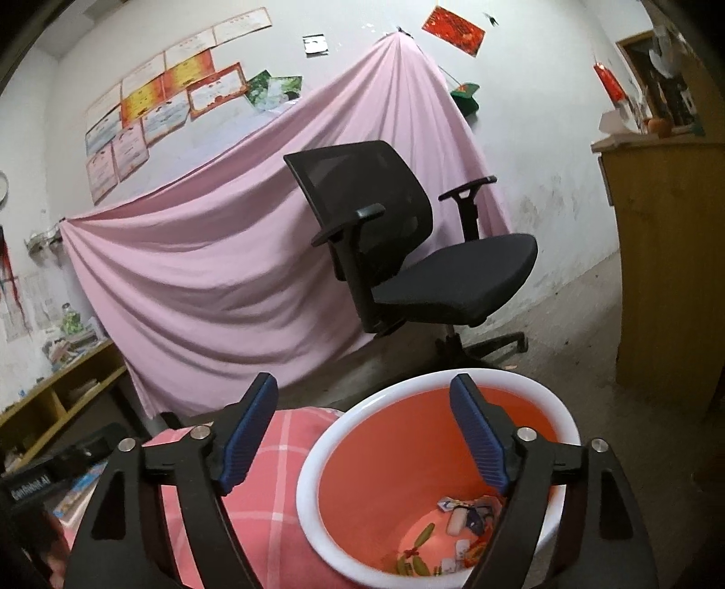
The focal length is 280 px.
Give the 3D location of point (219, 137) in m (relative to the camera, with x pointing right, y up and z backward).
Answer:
(-0.566, 0.671, -0.880)

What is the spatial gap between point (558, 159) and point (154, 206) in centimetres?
197.4

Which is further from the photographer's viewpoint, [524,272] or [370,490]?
[524,272]

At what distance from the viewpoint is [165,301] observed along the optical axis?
35.76 inches

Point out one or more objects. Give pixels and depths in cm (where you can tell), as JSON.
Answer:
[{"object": "wooden cabinet", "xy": [666, 254]}, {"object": "pink checked table", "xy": [281, 480], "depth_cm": 23.5}]

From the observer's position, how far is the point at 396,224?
0.91 m

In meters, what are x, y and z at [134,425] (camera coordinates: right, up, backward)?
(-1.212, -0.664, -1.022)

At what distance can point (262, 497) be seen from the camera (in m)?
0.21

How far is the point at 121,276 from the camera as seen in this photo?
846 mm

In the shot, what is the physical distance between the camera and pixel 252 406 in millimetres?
90

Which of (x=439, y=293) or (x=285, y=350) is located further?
(x=285, y=350)

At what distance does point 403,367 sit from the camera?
1.19m

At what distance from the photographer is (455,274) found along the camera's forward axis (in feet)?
2.01

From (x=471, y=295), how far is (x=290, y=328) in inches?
28.46

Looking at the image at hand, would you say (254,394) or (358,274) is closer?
(254,394)

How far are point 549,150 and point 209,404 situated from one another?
2063 mm

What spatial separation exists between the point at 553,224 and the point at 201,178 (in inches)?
64.97

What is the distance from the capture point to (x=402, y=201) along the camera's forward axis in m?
0.90
